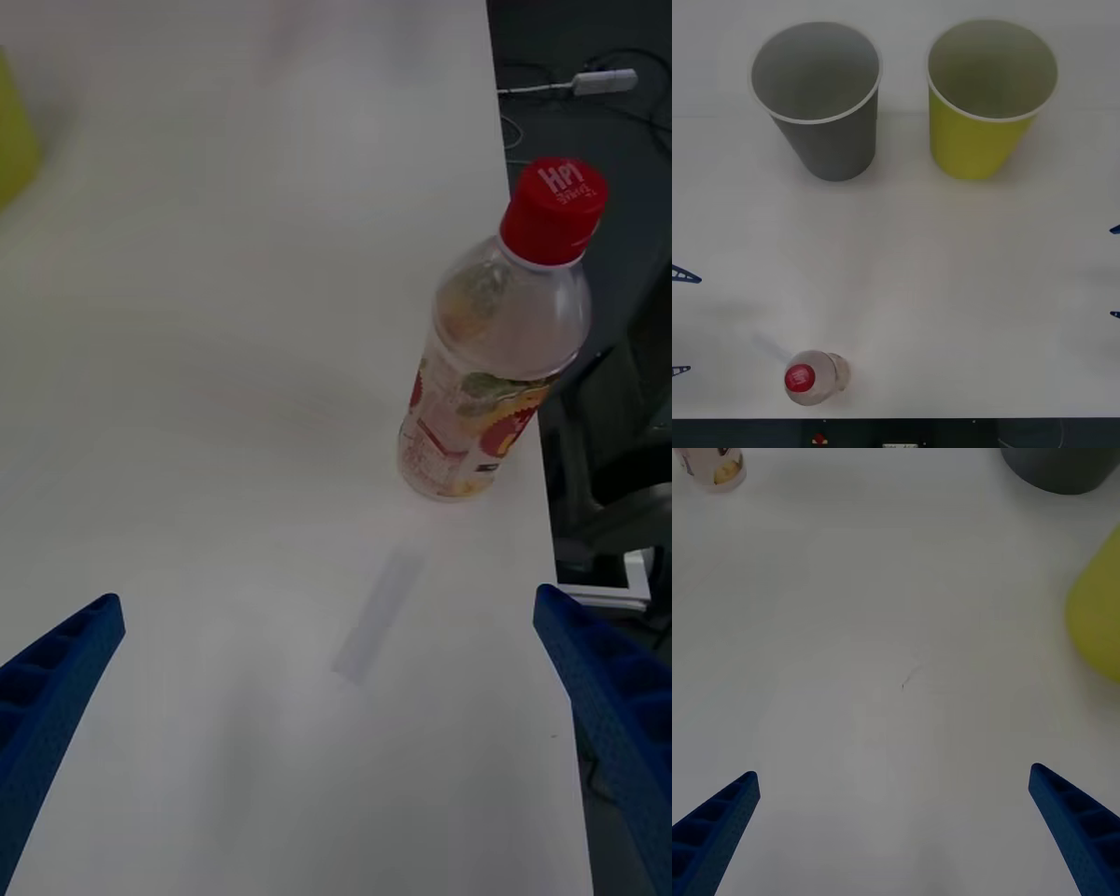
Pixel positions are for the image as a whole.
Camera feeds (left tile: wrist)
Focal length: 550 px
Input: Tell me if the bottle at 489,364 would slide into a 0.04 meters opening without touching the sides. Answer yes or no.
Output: no
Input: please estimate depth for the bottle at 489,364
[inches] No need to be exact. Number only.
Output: 9
